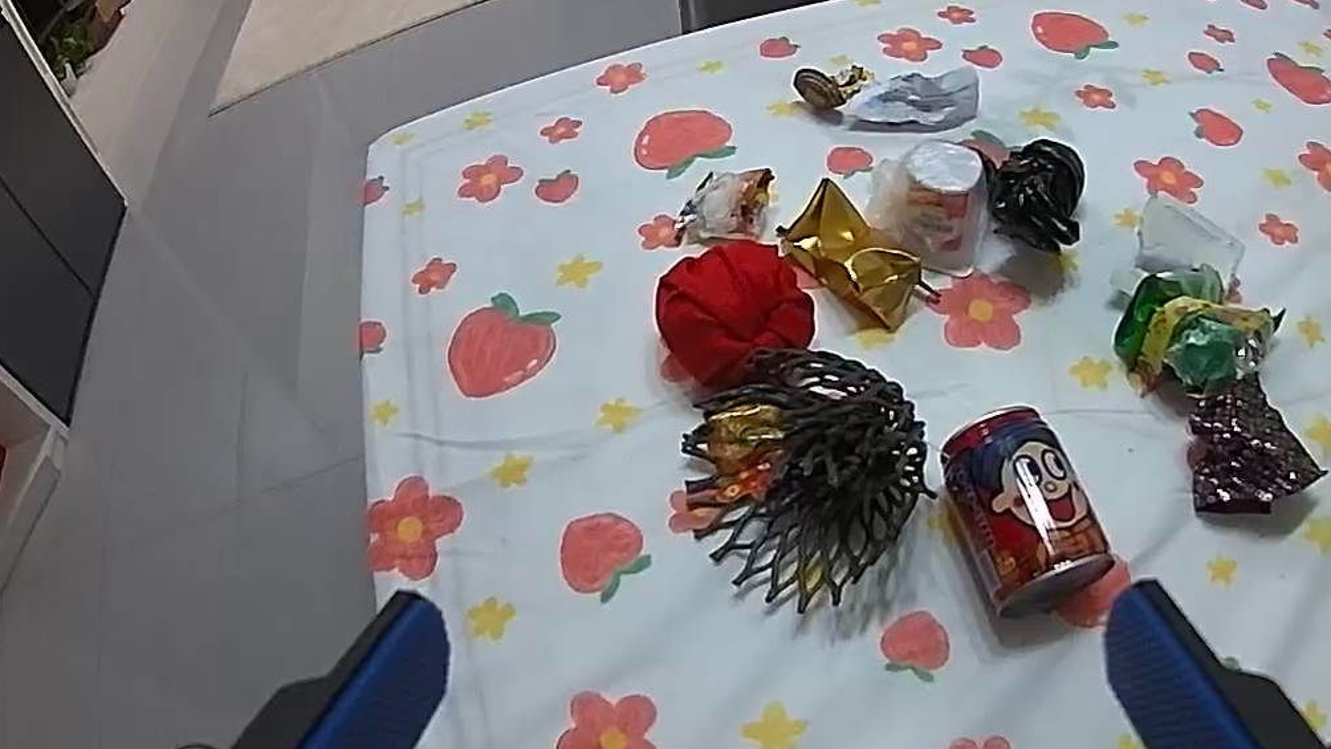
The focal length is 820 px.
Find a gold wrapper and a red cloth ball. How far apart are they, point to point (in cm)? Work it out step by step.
Gold wrapper: at (855, 251), depth: about 50.3 cm
Red cloth ball: at (732, 309), depth: about 44.2 cm
Gap across the image: about 8.4 cm
Depth gap = 50.3 - 44.2 = 6.1 cm
Distance = sqrt(gap across the image^2 + depth gap^2) = sqrt(8.4^2 + 6.1^2) = 10.4 cm
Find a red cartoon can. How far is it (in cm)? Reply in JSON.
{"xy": [1025, 512], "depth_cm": 36.4}
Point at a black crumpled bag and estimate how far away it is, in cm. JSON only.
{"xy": [1036, 187], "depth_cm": 50.2}
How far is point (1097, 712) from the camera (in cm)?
36.2
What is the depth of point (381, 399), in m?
0.505
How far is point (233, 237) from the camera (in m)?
1.758
